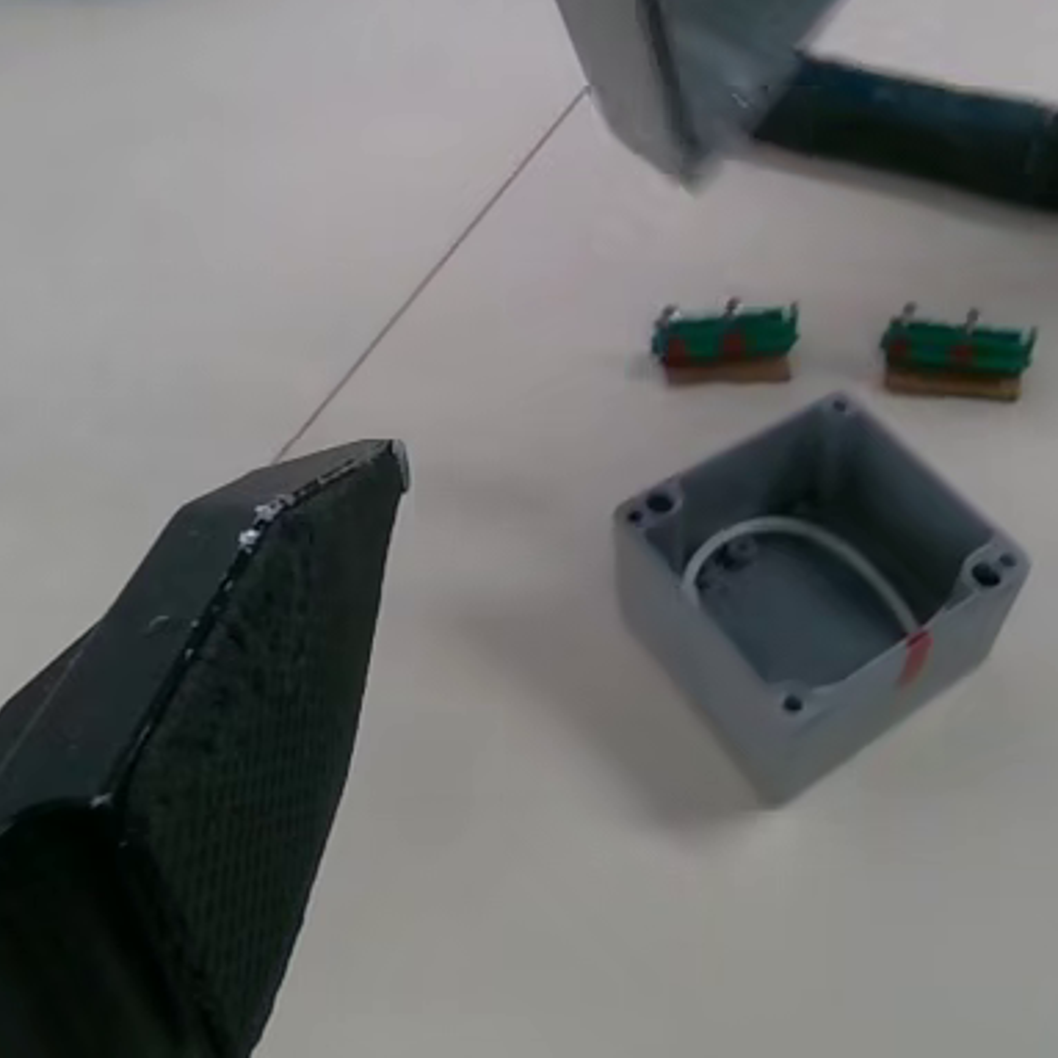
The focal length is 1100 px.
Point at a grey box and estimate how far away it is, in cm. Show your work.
Pixel: (785, 650)
Edges: (672, 676), (944, 482)
Apparent size = √((944 − 672)² + (676 − 482)²) = 334 px
True size ≈ 8.5 cm
Depth = focal length × true size ÷ apparent size = 1100 × 8.5 ÷ 334 = 28.0 cm
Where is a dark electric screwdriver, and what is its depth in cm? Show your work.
Pixel: (1026, 153)
Edges: (1017, 201), (1037, 104)
Apparent size = √((1037 − 1017)² + (201 − 104)²) = 99 px
True size ≈ 3.8 cm
Depth = focal length × true size ÷ apparent size = 1100 × 3.8 ÷ 99 = 42.2 cm
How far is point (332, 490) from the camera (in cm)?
8.4
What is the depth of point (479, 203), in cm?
42.8
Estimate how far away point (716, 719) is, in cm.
26.7
